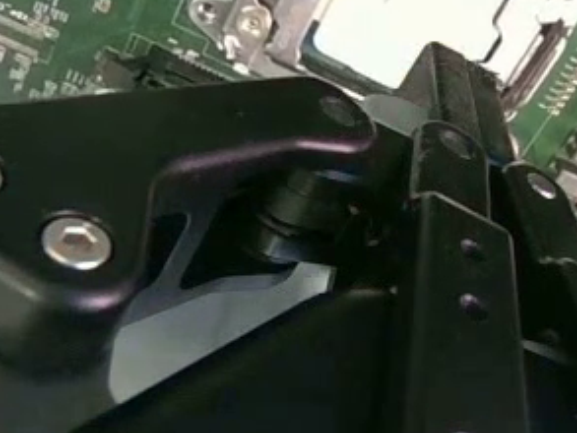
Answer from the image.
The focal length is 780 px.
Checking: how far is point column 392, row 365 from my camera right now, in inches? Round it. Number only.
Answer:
3
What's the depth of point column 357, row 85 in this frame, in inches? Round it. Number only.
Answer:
8
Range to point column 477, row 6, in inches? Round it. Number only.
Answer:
8
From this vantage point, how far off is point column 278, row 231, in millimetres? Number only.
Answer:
110
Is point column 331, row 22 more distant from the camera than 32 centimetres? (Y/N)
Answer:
N
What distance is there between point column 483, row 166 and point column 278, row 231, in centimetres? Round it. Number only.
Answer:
3
